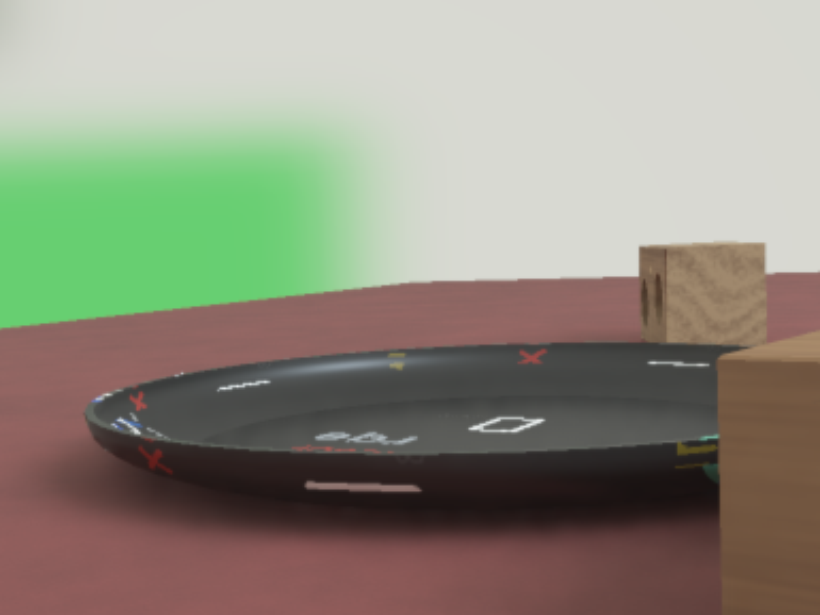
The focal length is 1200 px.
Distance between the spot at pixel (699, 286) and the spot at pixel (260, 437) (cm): 26.2 cm
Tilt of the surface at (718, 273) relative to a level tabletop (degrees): 90 degrees
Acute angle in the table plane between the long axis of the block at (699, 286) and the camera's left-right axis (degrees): 87 degrees
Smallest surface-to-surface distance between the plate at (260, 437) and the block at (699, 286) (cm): 12.5 cm
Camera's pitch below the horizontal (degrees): 3 degrees
